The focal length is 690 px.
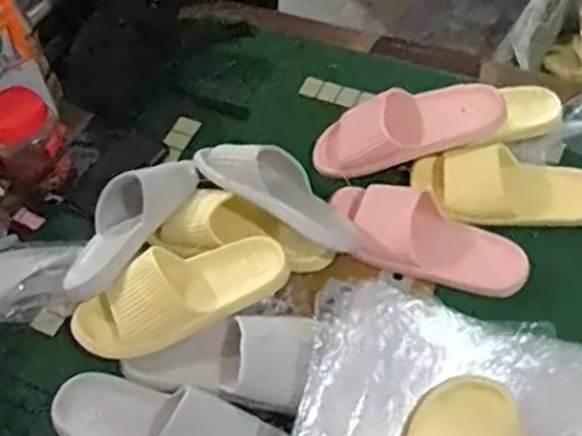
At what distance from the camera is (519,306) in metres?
0.82

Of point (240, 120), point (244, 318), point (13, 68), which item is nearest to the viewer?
point (244, 318)

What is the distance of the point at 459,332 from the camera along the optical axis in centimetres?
76.5

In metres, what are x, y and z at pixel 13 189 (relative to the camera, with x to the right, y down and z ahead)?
(-0.385, -0.040, 0.947)

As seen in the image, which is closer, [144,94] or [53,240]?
[53,240]

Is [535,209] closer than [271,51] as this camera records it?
Yes

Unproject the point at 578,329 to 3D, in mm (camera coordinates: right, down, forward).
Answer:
(331, 129, 797)

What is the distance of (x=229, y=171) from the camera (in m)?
0.88

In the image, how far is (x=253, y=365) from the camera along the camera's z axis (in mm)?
782

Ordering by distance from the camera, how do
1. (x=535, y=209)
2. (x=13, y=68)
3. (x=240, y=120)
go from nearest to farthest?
(x=535, y=209) < (x=13, y=68) < (x=240, y=120)

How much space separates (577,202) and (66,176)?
68.6 centimetres

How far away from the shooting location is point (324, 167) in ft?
3.08

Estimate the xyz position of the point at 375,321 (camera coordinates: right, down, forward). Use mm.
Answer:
(91, 113, 742)

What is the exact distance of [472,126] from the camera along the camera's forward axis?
898mm

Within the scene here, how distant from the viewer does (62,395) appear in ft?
2.51

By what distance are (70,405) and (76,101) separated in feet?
1.66

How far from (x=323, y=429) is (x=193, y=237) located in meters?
0.31

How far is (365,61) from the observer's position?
107.9 centimetres

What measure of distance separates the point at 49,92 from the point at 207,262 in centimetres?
39.5

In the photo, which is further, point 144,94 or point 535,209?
point 144,94

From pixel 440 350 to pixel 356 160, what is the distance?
0.945 feet

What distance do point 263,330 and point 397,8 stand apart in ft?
5.20

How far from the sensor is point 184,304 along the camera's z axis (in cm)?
78.7
